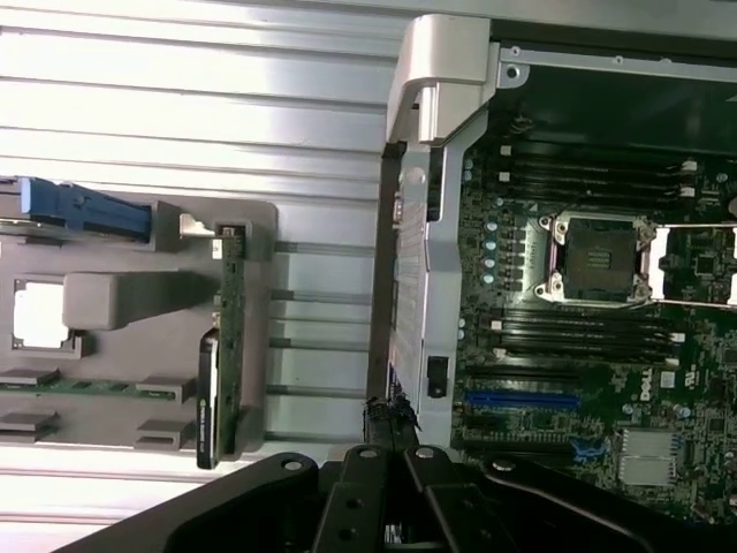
lens-to-pixel x=603, y=259 distance (millimetres) = 364
lens-to-gpu seen at x=228, y=340 distance (millimetres) = 309
lens-to-pixel x=523, y=74 distance (millimetres) = 213
lens-to-pixel x=699, y=353 distance (millimetres) = 371
lens-to-pixel x=712, y=519 distance (millimetres) = 369
lens-to-pixel x=434, y=282 distance (millimetres) = 211
pixel x=623, y=520 z distance from camera (millimetres) = 82
depth to pixel x=480, y=127 (millimetres) = 226
